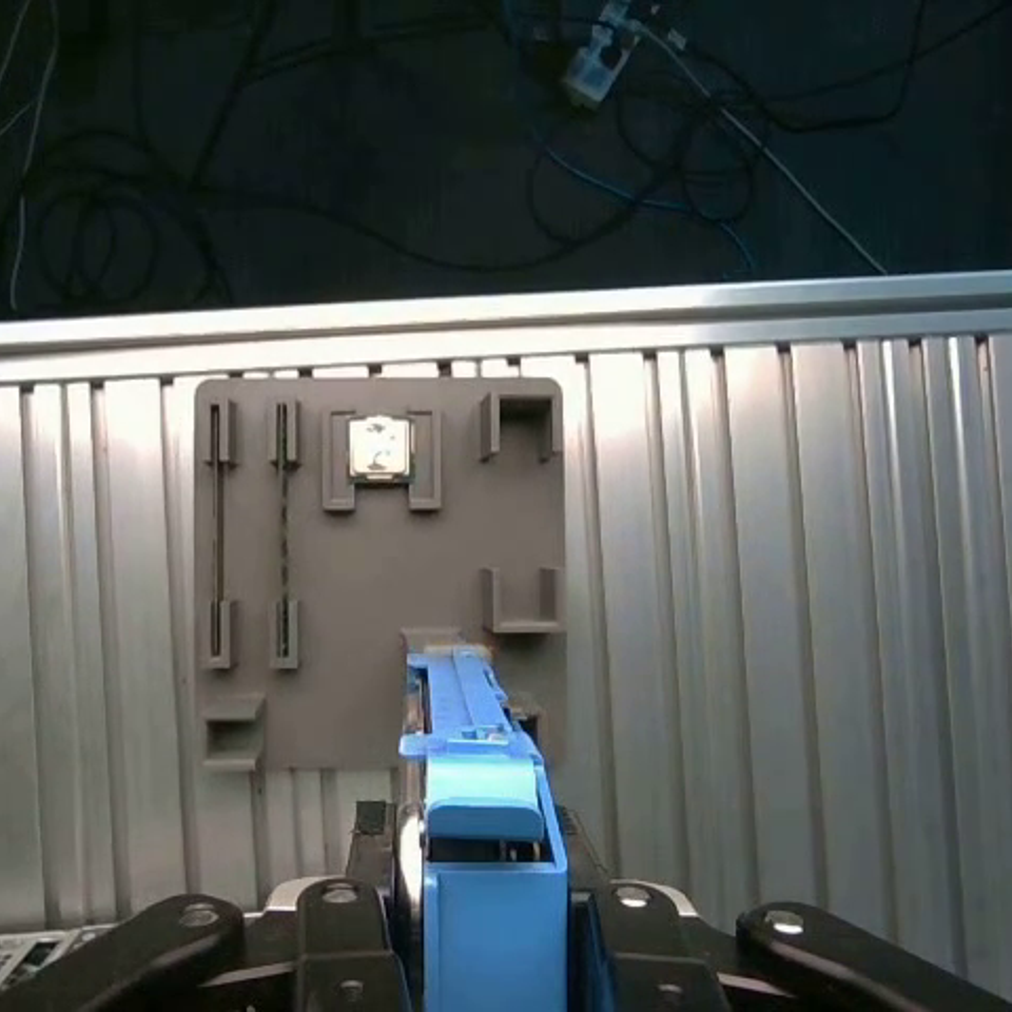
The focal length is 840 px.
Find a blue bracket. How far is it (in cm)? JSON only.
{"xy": [494, 907], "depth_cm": 11.6}
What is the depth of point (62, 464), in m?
0.47
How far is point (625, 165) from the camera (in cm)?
130.9
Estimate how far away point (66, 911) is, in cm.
46.3
